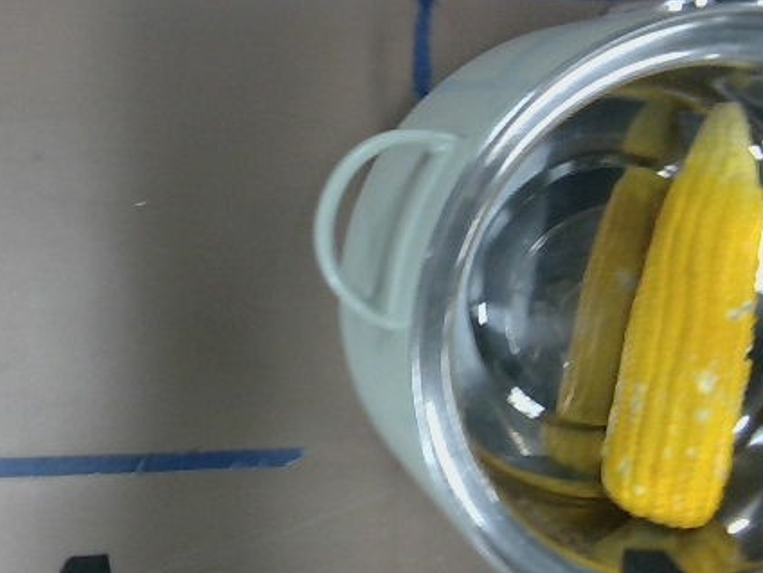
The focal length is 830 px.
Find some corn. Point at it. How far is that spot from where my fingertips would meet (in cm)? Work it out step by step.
Where the fingertips would meet: pixel (359, 572), depth ≈ 16.0 cm
Corn: pixel (682, 373), depth ≈ 35.1 cm
Ahead = object depth − fingertip depth = 35.1 − 16.0 = 19.1 cm
Right of the fingertips ≈ 15.1 cm
Down from the fingertips ≈ -1.4 cm
Total distance = √(ahead² + right² + down²) = √(19.1² + 15.1² + (-1.4)²) = 24.4 cm
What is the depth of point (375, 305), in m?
0.349
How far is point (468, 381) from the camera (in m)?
0.416
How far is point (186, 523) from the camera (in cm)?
44.7
